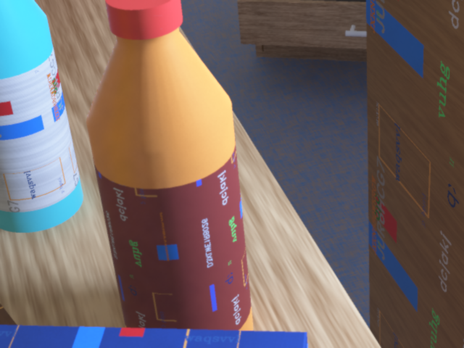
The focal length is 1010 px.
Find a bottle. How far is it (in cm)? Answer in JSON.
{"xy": [168, 177], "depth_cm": 42.0}
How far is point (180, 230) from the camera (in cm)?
43.6
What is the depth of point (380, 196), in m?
1.091
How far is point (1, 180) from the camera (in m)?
0.570
